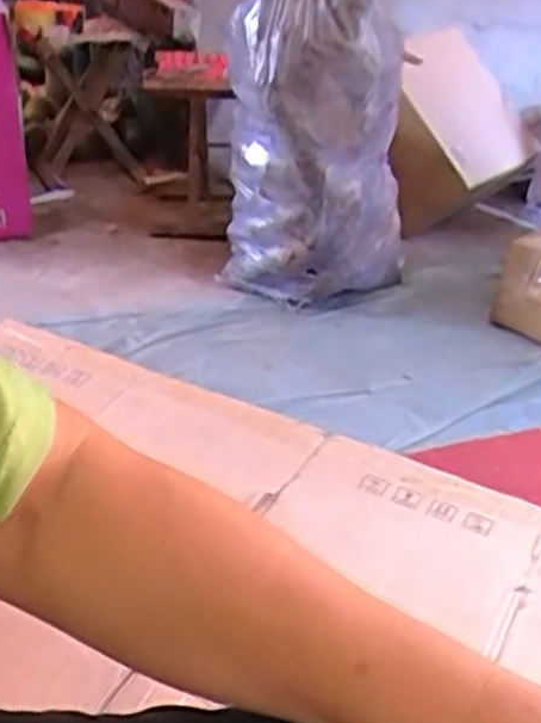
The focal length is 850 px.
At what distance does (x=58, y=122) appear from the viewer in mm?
2291

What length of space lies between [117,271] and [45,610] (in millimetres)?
1508

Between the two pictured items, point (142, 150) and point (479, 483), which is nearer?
point (479, 483)

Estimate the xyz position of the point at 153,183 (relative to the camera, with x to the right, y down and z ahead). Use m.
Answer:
(-0.290, -0.437, 2.122)

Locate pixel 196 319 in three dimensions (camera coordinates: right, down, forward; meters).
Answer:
(-0.136, -0.077, 1.558)

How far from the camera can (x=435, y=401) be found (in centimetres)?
137.5

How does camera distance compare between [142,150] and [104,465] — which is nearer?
[104,465]

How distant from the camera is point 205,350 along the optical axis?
1410mm

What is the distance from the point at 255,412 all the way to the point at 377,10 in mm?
729

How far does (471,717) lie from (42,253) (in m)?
1.687

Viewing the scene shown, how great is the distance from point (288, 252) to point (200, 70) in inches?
23.31

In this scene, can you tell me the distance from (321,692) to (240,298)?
4.377 ft

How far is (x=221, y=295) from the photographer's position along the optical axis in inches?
64.01

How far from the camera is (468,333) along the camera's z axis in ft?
5.096

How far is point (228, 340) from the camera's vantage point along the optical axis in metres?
1.440

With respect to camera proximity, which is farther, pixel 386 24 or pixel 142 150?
pixel 142 150

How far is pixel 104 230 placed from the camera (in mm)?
1944

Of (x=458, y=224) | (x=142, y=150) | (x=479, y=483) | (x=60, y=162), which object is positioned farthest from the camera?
(x=142, y=150)

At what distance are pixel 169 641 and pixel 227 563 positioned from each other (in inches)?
1.54

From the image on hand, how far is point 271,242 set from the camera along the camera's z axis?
153.6 centimetres

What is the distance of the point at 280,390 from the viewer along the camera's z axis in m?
1.403

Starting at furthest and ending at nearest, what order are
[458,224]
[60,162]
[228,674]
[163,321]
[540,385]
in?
1. [60,162]
2. [458,224]
3. [163,321]
4. [540,385]
5. [228,674]

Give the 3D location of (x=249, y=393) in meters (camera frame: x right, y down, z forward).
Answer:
(-0.035, 0.052, 1.404)
